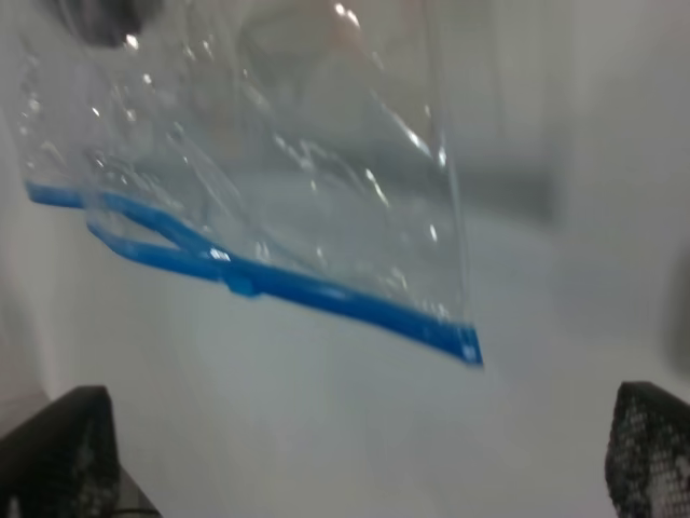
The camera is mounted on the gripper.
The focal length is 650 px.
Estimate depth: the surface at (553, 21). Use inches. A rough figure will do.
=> Approximately 5in.
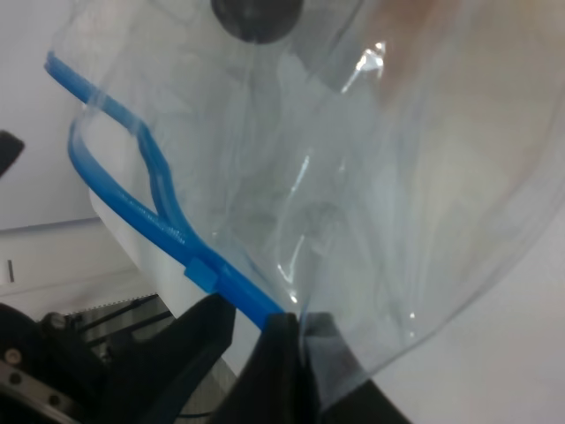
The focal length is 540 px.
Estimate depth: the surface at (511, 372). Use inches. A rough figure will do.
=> Approximately 8in.
